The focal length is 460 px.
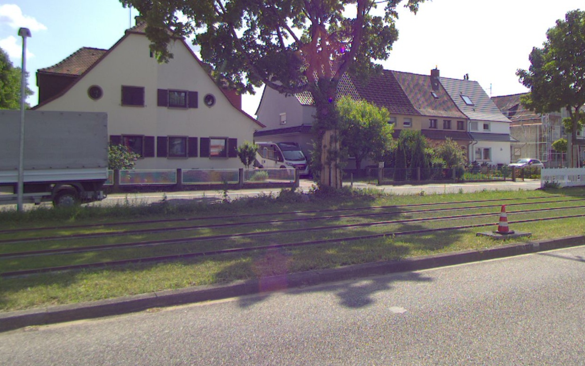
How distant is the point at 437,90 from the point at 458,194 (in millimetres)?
32749

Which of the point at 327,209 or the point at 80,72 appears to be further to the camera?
the point at 80,72

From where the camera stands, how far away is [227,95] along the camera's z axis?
2977 cm

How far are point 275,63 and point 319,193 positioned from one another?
4.65 meters

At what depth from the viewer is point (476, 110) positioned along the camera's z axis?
157 feet

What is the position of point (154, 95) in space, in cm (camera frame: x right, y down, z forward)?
(-819, -507, 2792)

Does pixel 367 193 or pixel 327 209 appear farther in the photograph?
pixel 367 193

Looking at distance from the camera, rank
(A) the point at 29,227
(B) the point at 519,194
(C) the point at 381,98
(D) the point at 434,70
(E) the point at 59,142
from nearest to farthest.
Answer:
1. (A) the point at 29,227
2. (E) the point at 59,142
3. (B) the point at 519,194
4. (C) the point at 381,98
5. (D) the point at 434,70

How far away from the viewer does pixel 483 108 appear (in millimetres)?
48831

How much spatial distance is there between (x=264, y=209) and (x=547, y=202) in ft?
30.7

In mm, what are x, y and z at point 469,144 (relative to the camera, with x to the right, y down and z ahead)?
(18208, -3804, 46542)

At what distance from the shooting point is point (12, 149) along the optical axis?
42.0 ft

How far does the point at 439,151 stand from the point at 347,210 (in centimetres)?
2202

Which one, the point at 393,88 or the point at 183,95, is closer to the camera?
the point at 183,95

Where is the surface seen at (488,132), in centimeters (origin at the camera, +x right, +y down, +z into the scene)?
(2068, -510, 4748)

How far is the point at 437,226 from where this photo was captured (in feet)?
32.4

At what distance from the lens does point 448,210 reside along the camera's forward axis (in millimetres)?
13293

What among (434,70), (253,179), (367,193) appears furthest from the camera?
(434,70)

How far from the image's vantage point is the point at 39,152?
13.1 meters

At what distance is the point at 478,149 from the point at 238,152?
29.4m

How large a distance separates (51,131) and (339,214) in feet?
27.2

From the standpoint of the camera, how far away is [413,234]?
901 cm

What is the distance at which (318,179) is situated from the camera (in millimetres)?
17903
